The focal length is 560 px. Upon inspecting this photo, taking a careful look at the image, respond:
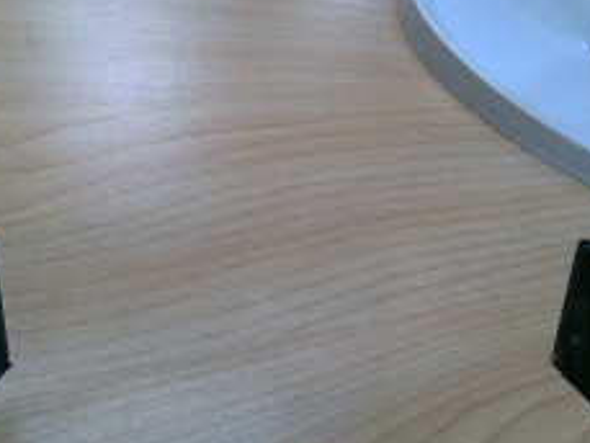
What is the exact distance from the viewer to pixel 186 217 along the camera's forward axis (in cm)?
15.0

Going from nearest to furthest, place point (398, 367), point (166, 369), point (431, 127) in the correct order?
point (166, 369)
point (398, 367)
point (431, 127)

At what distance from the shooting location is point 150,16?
211 mm

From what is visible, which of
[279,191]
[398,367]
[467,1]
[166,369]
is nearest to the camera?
[166,369]

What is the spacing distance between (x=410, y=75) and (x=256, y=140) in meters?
0.093

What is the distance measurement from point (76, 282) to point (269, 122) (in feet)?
0.297

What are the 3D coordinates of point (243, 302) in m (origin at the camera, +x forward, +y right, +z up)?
(0.137, -0.013, -0.020)

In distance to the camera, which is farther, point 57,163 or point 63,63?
point 63,63

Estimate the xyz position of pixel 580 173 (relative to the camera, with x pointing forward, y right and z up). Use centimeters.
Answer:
(22.7, 10.6, 1.8)

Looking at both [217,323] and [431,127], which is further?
[431,127]

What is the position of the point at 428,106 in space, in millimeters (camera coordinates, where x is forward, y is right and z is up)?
(230, 51, 45)

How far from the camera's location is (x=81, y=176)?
5.79 inches

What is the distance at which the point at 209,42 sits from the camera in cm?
21.2

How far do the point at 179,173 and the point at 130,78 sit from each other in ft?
0.149

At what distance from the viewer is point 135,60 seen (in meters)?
0.189

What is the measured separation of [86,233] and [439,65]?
173 mm

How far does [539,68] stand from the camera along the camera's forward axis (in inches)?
10.38

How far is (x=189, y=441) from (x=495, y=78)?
0.634 feet

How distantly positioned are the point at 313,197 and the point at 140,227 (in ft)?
0.181

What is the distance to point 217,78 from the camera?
0.198 m

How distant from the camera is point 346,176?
0.605ft

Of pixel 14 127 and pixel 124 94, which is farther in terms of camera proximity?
pixel 124 94

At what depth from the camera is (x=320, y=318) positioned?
0.467 ft
